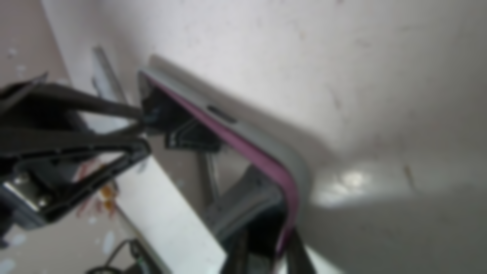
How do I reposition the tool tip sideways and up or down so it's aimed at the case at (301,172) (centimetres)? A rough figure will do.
Go 1 cm right and 4 cm up.
